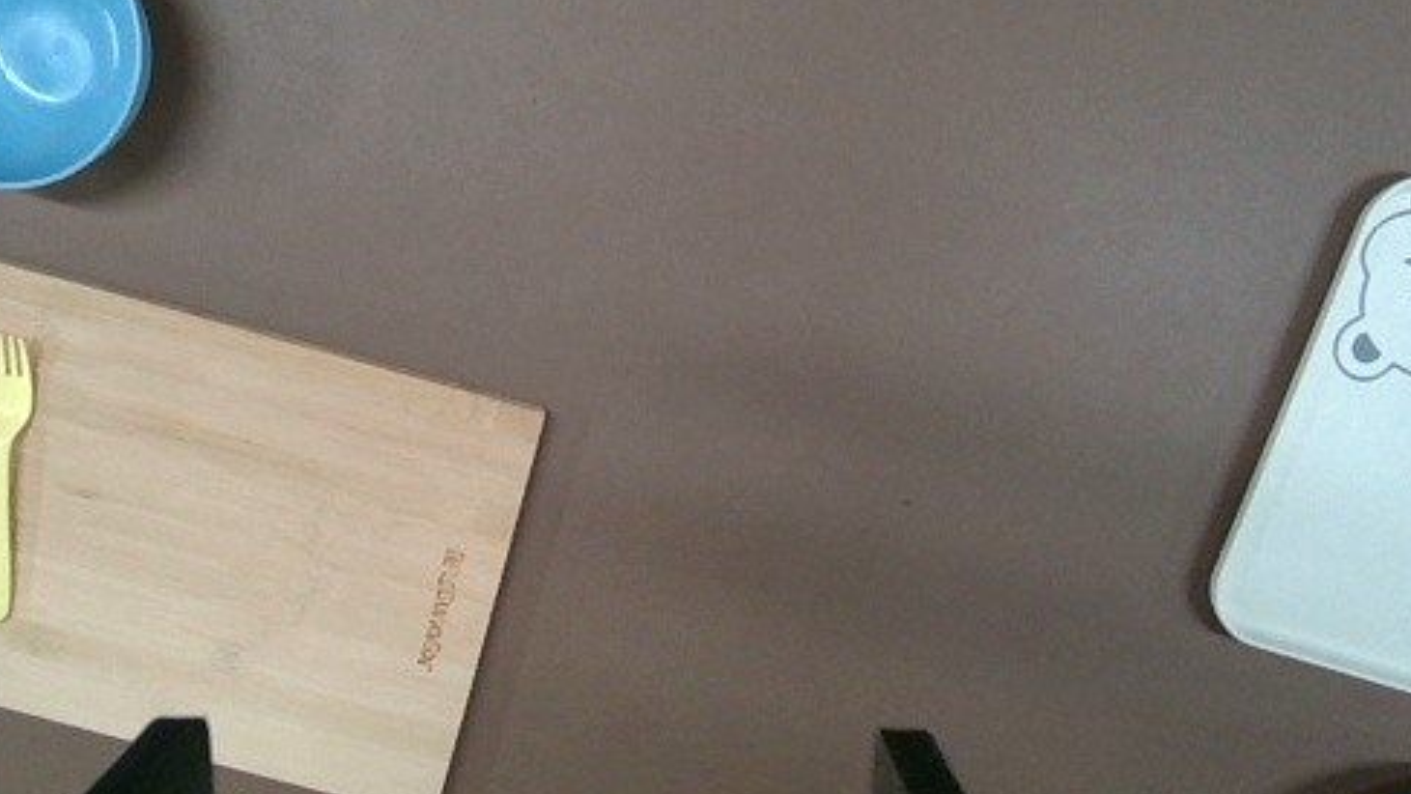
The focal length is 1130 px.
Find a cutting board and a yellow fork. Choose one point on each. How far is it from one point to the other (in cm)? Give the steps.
Cutting board: at (268, 525), depth ~ 59.1 cm
Yellow fork: at (10, 375), depth ~ 57.3 cm
Difference across the image ~ 15.0 cm
Depth difference = 59.1 - 57.3 = 1.8 cm
Straight-line distance = sqrt(difference across the image**2 + depth difference**2) = sqrt(15.0**2 + 1.8**2) = 15.1 cm
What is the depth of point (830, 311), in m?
0.589
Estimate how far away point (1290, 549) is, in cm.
60.3
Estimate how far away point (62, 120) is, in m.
0.554
